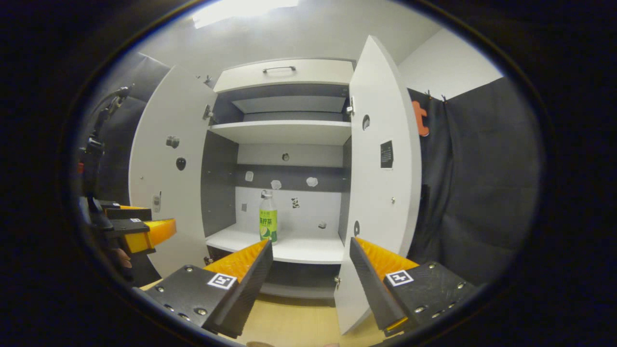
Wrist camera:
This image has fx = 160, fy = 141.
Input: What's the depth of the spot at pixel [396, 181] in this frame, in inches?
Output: 6.6 inches
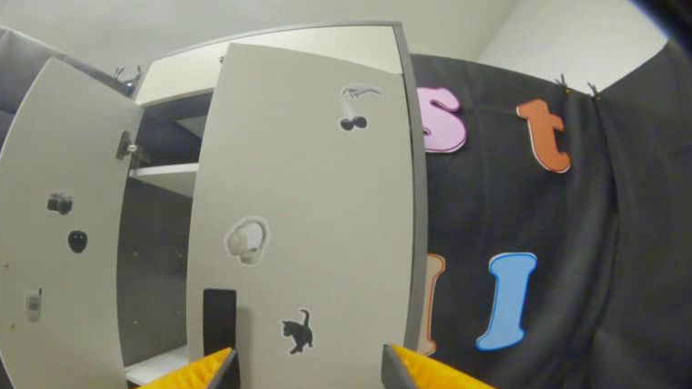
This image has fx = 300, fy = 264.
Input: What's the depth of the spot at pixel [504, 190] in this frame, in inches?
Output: 28.0 inches
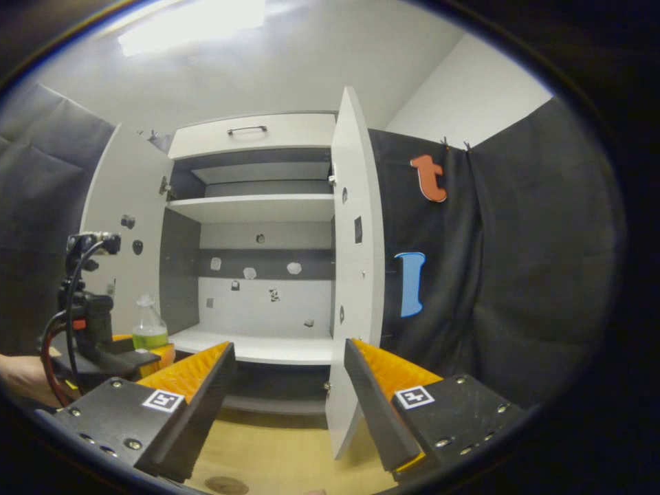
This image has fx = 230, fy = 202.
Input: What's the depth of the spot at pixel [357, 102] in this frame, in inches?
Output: 11.5 inches
